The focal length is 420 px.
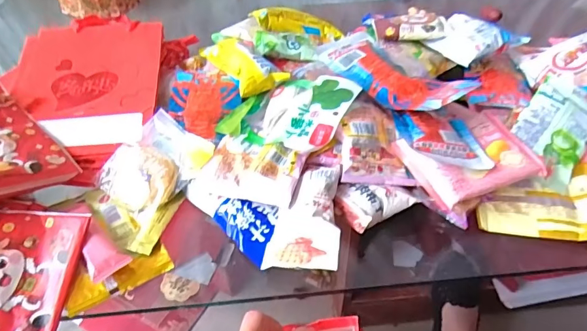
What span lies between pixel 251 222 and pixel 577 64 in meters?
0.471

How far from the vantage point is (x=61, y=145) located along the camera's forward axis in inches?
20.27

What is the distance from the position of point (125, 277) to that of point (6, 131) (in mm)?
244

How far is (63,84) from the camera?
59.4 centimetres

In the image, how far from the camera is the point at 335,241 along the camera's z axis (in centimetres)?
41.1

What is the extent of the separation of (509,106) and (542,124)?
6.6 cm

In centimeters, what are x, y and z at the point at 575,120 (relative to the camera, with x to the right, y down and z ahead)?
(33.5, -5.3, 50.1)

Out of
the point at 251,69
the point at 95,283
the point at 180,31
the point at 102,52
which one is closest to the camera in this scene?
the point at 95,283

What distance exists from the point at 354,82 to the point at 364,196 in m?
0.151

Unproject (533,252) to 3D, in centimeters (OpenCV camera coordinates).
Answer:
(40.5, 14.7, 71.1)

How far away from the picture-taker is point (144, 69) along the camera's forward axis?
2.040ft

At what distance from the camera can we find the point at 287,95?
545 mm

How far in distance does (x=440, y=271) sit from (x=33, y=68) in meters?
0.755

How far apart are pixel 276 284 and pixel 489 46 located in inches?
24.78

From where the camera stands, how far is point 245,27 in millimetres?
717

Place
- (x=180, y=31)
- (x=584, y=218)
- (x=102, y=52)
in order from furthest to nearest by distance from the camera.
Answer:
(x=180, y=31) → (x=102, y=52) → (x=584, y=218)

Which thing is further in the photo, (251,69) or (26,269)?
(251,69)

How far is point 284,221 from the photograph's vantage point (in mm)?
447

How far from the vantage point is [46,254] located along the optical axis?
42.6 cm

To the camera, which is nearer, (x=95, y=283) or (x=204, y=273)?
(x=95, y=283)

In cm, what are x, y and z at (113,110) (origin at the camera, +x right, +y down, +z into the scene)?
(-23.9, -7.3, 56.1)

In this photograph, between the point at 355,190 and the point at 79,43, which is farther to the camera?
the point at 79,43

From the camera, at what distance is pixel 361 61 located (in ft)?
1.773
